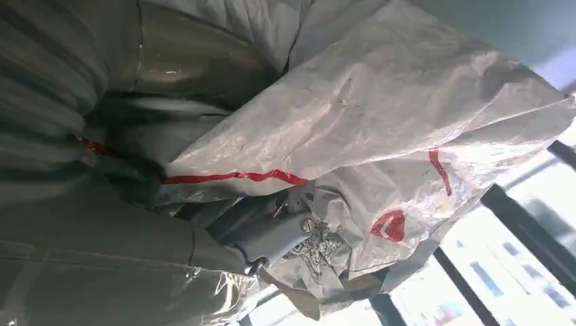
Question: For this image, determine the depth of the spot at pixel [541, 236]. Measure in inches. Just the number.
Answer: 75.9

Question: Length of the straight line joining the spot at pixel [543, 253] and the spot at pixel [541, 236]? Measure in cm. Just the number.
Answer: 11.4

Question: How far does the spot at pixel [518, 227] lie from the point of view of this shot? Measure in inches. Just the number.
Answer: 79.0

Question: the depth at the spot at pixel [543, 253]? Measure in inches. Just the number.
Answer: 74.3

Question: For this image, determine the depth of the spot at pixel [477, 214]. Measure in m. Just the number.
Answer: 2.189

